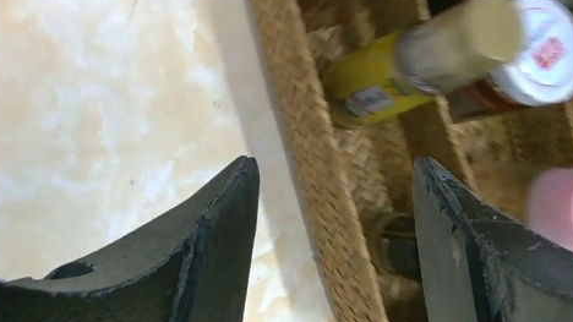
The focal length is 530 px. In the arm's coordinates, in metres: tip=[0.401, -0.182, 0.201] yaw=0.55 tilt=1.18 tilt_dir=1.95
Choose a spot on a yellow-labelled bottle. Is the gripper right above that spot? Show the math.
Yellow-labelled bottle: pixel (435, 55)
Spot straight below the gripper: (221, 210)
Gap right in the image: about 0.061 m
Gap up in the image: about 0.056 m
Image right, in the arm's axes = (cos(yaw), sin(yaw)) = (cos(0.55), sin(0.55)) = (0.853, 0.523)
Image up, in the arm's axes = (-sin(yaw), cos(yaw)) = (-0.523, 0.853)
Move = gap right * image right + gap up * image up = 0.061 * (0.853, 0.523) + 0.056 * (-0.523, 0.853) = (0.023, 0.080) m
New position = tip + move = (0.401, -0.182) + (0.023, 0.080) = (0.424, -0.102) m
Distance to move = sqrt(0.023^2 + 0.080^2) = 0.083 m
Lined up (within 0.02 m)? 0.083 >= 0.02, so no
